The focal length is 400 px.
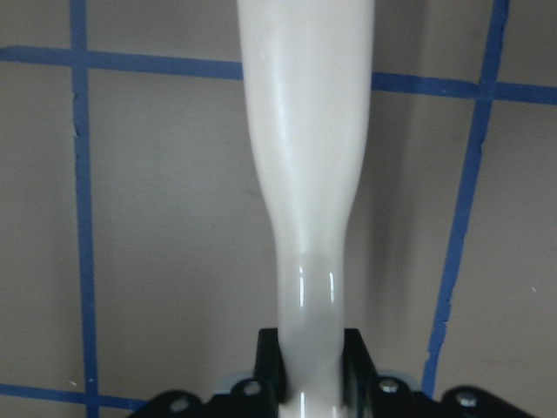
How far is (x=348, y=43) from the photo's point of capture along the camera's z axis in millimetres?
122

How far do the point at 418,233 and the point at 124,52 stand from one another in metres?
0.21

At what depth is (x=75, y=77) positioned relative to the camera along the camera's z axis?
0.24 metres

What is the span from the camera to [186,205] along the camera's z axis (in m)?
0.26

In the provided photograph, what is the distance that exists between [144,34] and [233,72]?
5.5cm

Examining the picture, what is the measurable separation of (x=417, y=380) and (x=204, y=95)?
0.772 feet

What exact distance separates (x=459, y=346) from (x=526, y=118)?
5.94 inches

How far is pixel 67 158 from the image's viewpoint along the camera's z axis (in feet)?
0.82

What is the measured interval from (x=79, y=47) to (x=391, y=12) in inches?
7.08

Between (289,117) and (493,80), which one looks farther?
(493,80)

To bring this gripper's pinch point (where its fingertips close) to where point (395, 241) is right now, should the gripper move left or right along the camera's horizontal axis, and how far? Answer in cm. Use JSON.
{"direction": "right", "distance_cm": 6.0}

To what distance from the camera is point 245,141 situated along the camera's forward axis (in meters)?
0.24

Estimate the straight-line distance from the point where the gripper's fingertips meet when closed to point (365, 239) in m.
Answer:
0.11

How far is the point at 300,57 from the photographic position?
0.12 metres

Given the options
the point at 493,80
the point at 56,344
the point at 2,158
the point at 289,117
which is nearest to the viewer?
the point at 289,117

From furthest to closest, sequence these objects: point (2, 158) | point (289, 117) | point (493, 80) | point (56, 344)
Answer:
point (56, 344) > point (2, 158) > point (493, 80) > point (289, 117)

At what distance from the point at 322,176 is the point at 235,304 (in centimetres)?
16.6

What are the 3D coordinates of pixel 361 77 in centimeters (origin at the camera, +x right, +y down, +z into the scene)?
(2.4, -4.0, 12.6)

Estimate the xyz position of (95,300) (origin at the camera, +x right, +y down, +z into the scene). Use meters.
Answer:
(-0.129, 0.065, 0.274)

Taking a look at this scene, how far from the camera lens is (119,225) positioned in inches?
10.23

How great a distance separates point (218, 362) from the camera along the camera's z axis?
0.28 metres

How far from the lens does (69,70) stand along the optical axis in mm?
238

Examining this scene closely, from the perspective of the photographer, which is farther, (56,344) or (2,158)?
(56,344)

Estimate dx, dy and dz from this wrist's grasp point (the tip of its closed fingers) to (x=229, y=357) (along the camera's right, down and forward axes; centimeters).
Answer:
(-4.9, 4.5, 12.0)

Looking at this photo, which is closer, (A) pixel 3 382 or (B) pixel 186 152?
(B) pixel 186 152

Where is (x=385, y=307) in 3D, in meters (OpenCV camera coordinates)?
(0.067, 0.067, 0.264)

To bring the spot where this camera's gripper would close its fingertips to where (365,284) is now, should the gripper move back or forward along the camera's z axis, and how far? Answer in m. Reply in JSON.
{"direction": "forward", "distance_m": 0.102}
